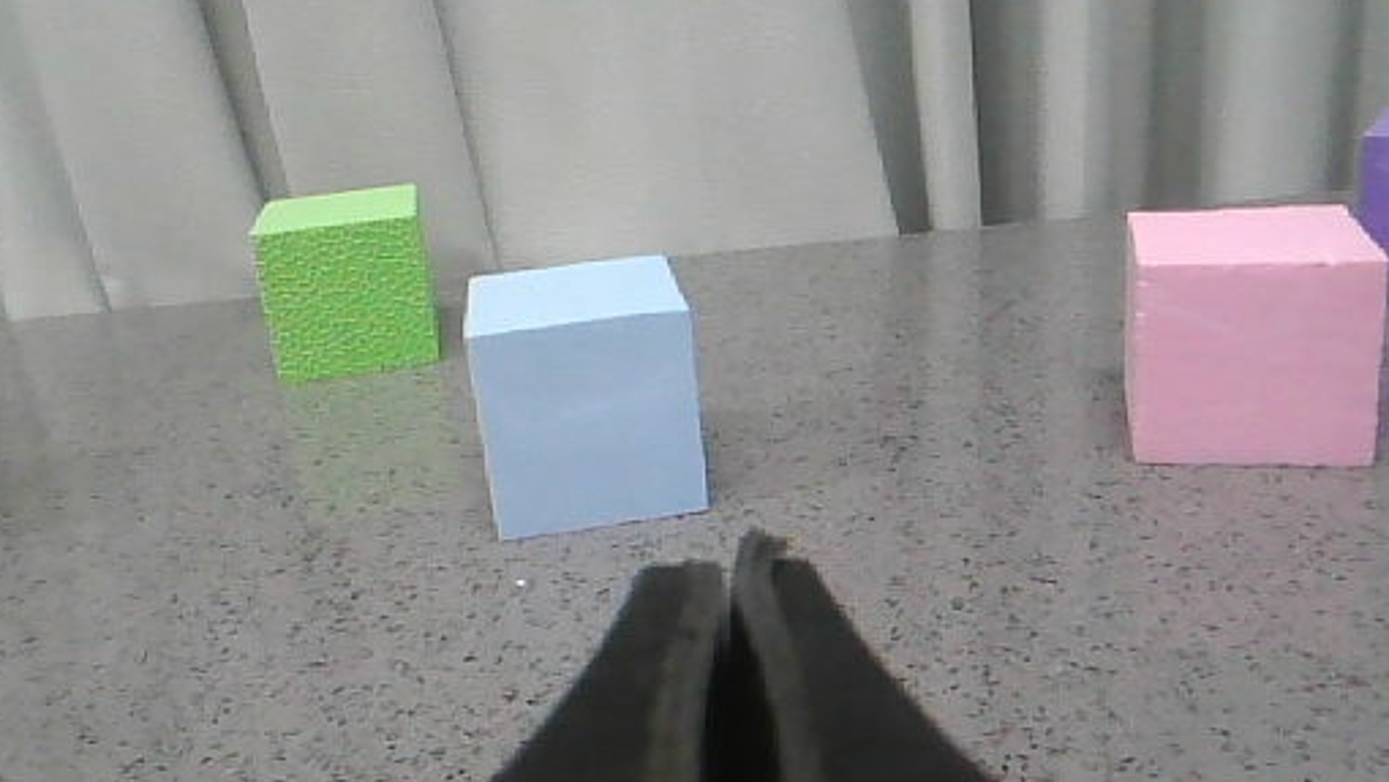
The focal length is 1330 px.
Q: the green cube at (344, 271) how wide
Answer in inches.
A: Looks like 2.4 inches.
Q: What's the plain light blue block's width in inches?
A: About 2.3 inches across.
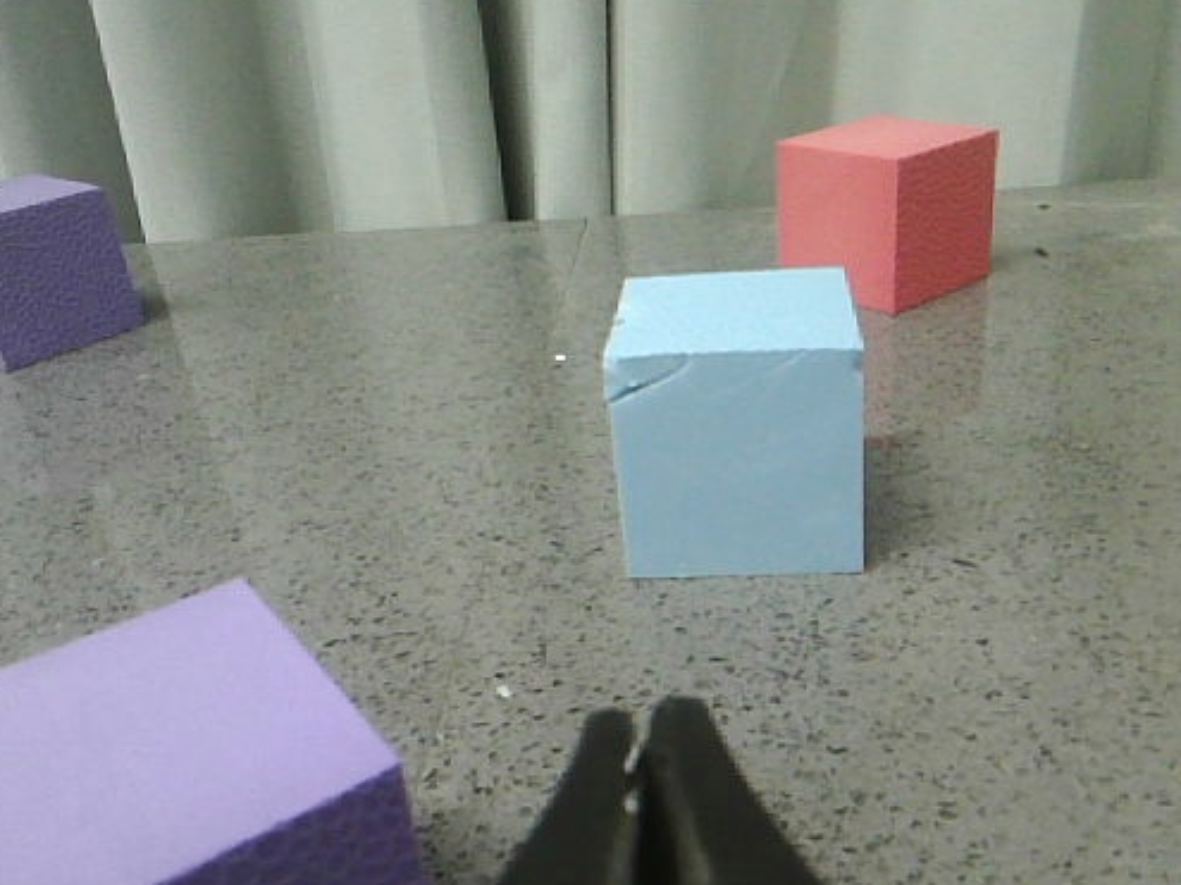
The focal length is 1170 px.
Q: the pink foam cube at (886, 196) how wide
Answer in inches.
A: Looks like 3.3 inches.
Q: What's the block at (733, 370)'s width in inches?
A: About 2.3 inches across.
